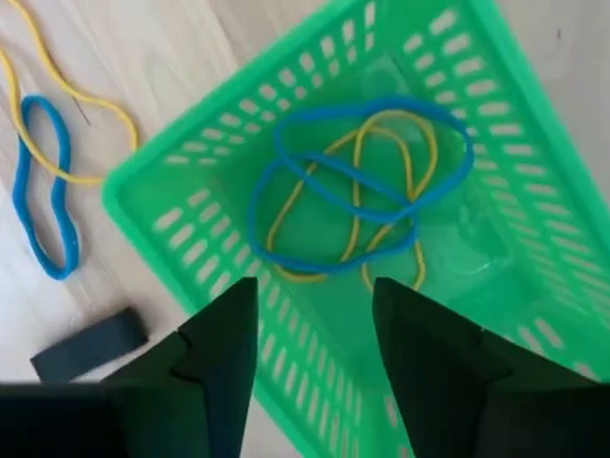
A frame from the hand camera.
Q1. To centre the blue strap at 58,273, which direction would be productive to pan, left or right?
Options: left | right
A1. left

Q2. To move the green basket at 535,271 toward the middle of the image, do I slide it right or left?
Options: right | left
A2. left

